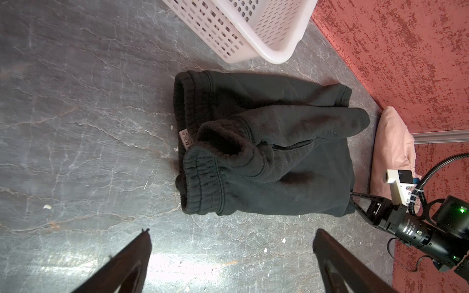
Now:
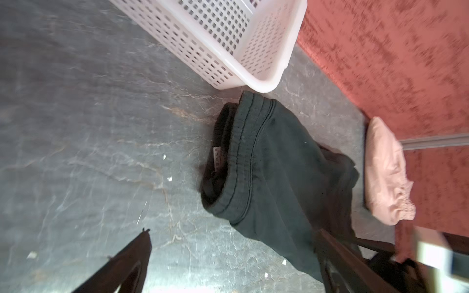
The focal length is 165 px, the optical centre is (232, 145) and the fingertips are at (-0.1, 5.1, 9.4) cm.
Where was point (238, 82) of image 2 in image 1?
[249, 53]
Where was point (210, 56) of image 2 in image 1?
[221, 21]
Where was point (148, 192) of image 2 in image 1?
[155, 160]
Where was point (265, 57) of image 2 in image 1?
[279, 29]
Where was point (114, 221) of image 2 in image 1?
[123, 183]
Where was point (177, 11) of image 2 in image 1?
out of view
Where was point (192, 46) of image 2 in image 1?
[203, 10]
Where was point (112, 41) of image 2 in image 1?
[121, 3]
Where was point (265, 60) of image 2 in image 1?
[279, 31]
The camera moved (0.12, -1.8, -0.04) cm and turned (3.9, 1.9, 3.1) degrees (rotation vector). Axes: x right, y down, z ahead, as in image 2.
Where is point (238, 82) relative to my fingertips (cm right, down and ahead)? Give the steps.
Same point in image 1: (249, 53)
Lens distortion: small, but non-square pixels can throw off triangulation
Depth: about 22.0 cm
Right of the camera: about 0.8 cm
Down from the camera: about -7.8 cm
From the fingertips = (right, down, depth) - fingertips = (0.8, -7.8, 22.0) - (-0.1, 5.1, 9.4) = (0.9, -12.9, 12.6) cm
Would the fingertips close on that exact spot? no
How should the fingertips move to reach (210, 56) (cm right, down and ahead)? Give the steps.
Same point in image 1: (221, 21)
Lens distortion: small, but non-square pixels can throw off triangulation
Depth: about 19.2 cm
Right of the camera: about -2.6 cm
Down from the camera: about -9.7 cm
From the fingertips = (right, down, depth) - fingertips = (-2.6, -9.7, 19.2) - (-0.1, 5.1, 9.4) = (-2.5, -14.8, 9.8) cm
Would the fingertips close on that exact spot? no
